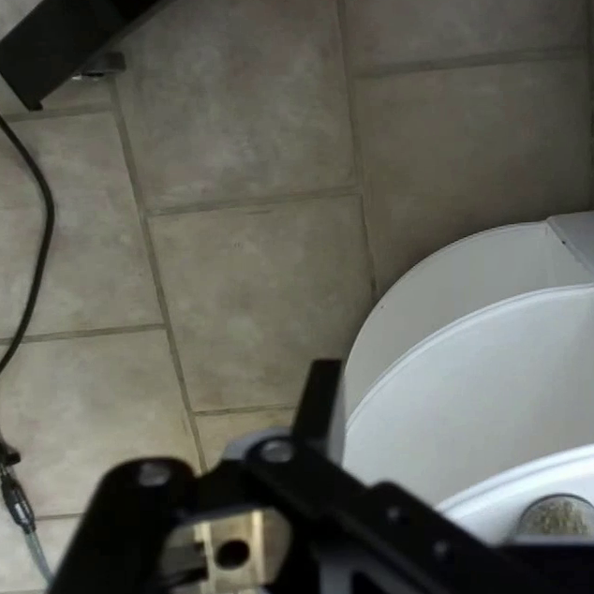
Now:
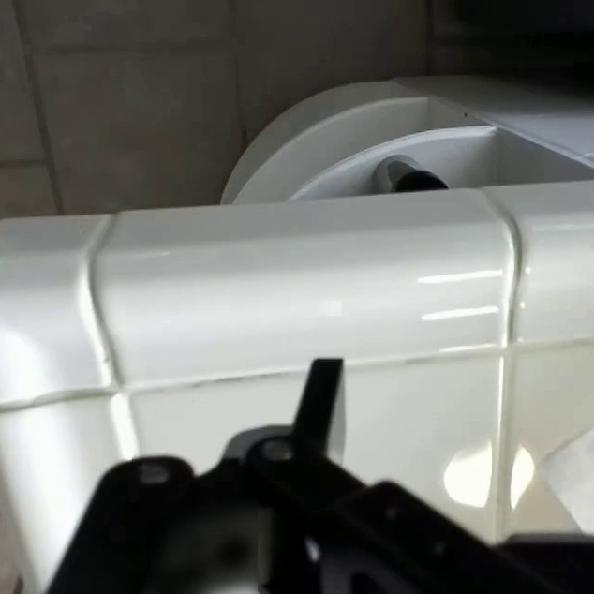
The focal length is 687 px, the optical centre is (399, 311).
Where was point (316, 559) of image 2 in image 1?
on the gripper
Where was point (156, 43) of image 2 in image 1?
[274, 194]
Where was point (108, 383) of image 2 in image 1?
out of view
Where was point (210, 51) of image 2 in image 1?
[333, 199]
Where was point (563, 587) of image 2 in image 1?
on the gripper
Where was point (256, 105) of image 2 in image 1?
[386, 252]
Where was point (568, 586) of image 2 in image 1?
on the gripper
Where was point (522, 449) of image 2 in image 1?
out of view
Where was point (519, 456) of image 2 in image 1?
out of view
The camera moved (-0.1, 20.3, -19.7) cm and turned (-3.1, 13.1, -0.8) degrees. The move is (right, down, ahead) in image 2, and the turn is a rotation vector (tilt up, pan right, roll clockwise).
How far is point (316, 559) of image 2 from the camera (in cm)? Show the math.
In image 1: it moves with the camera, so can't triangulate
Depth ≈ 9.9 cm
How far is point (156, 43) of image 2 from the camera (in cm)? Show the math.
In image 1: (274, 194)
Lens distortion: small
With the camera's turn undone = (274, 194) rotated by (3.1, -13.1, 0.8) degrees = (101, 142)
Shift in y = 142 − 43 = 99 px
Pixels from centre = 142 − 311 = -169 px
Depth = (focal length × move down − pixels from centre × move ahead) / shift = (687 × 20.3 − (-169) × (-19.7)) / 99 = (13946.1 − 3329.3) / 99 = 10616.8 / 99 = 107.2 cm
